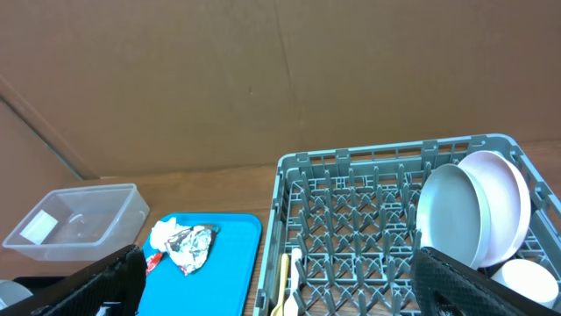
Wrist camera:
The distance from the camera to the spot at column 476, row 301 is 6.6 cm.
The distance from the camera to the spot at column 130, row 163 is 94.4 cm.
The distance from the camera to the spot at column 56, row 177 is 100.9 cm.
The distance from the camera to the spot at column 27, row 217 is 77.2 cm.
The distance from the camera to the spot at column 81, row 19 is 62.2 cm.
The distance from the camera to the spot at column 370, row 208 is 63.4 cm.
